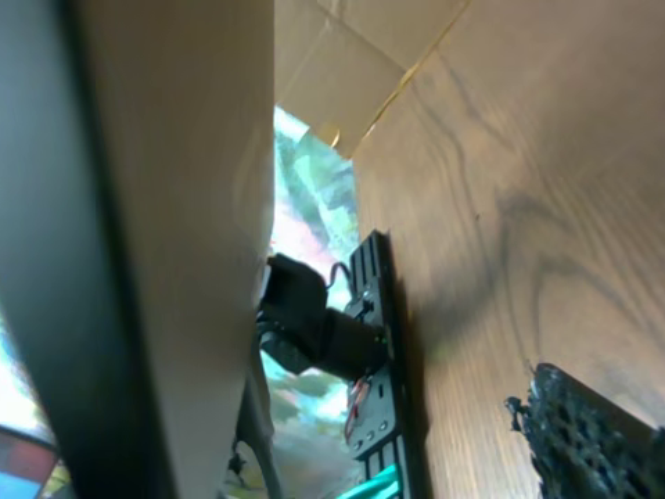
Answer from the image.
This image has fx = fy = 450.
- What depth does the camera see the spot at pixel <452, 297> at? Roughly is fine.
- roughly 43 cm
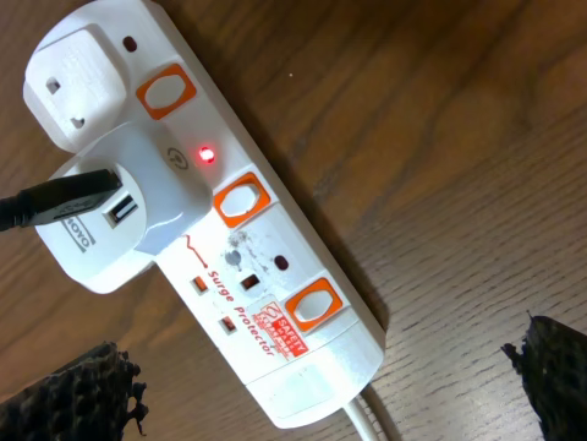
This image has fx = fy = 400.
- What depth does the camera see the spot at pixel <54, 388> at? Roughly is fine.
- roughly 7 cm
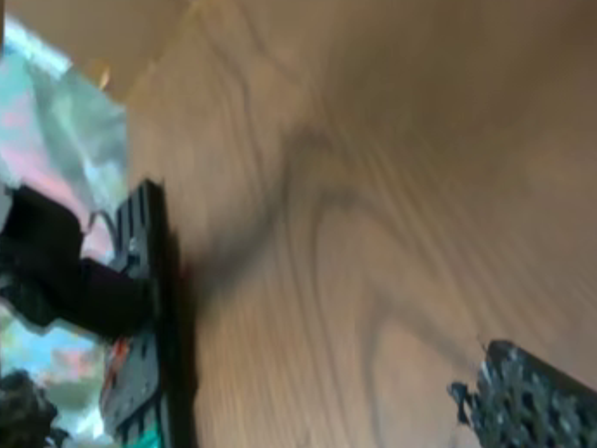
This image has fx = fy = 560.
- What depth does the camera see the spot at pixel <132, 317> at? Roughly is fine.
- roughly 46 cm
